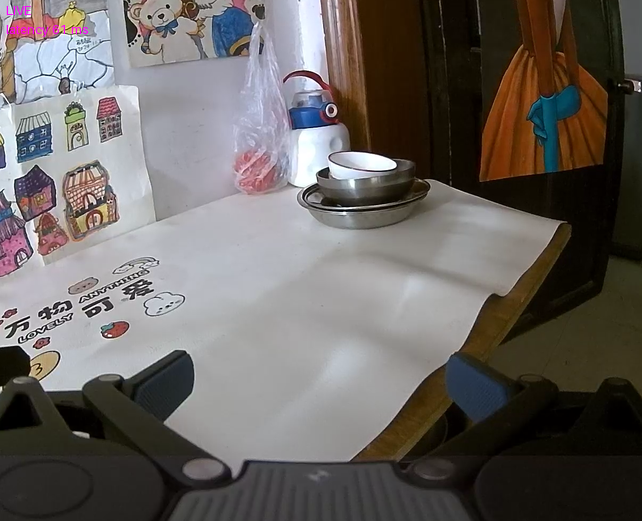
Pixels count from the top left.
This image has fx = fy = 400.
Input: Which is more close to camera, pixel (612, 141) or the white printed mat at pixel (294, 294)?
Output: the white printed mat at pixel (294, 294)
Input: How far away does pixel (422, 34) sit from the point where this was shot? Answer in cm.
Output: ~71.0 centimetres
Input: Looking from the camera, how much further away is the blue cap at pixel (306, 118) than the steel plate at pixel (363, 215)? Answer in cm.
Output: ~15.1 centimetres
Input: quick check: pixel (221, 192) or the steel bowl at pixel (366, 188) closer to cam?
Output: the steel bowl at pixel (366, 188)
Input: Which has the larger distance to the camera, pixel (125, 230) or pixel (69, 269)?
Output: pixel (125, 230)
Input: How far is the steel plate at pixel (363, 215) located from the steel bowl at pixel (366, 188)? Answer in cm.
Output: ~3.4 centimetres
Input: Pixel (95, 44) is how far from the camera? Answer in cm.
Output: ~43.0 centimetres
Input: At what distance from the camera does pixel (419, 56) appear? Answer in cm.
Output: ~72.0 centimetres
